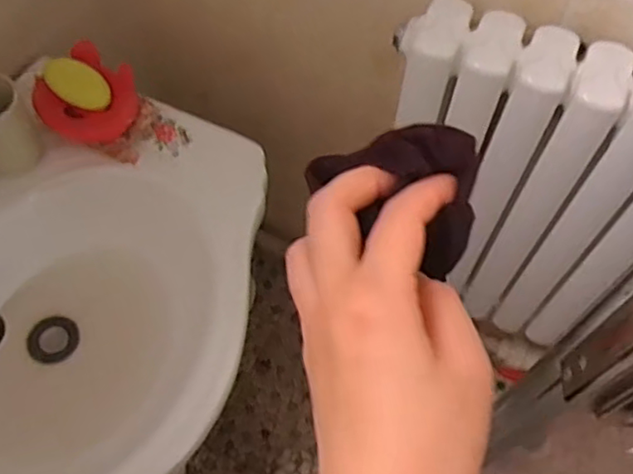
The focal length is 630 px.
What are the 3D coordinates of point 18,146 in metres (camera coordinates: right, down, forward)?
(-0.325, -0.099, 0.687)

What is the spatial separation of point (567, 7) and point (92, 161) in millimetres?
557

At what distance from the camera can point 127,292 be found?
0.74m

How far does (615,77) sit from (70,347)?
66.0cm

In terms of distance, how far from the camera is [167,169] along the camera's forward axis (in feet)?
2.44

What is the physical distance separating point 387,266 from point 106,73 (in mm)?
601

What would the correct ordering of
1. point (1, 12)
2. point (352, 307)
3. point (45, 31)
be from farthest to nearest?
point (45, 31)
point (1, 12)
point (352, 307)

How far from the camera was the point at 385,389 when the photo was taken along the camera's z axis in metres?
0.21

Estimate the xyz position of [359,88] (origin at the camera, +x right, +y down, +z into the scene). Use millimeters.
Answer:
(63, -217, 932)

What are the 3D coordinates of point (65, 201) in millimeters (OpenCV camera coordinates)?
(-291, -41, 732)

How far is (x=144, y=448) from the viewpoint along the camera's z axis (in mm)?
642

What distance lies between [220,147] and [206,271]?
149 millimetres

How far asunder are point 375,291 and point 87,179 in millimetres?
602

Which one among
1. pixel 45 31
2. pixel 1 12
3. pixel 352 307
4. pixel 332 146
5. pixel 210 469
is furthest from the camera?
pixel 210 469

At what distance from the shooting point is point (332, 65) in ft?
3.01

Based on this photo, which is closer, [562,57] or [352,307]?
[352,307]

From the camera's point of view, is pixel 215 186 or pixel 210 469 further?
pixel 210 469

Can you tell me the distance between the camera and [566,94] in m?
0.67

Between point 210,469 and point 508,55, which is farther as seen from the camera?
point 210,469

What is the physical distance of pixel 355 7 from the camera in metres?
0.82

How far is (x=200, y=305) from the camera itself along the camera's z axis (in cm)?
71.2

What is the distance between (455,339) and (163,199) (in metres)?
0.57

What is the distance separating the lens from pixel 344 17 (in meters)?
0.84
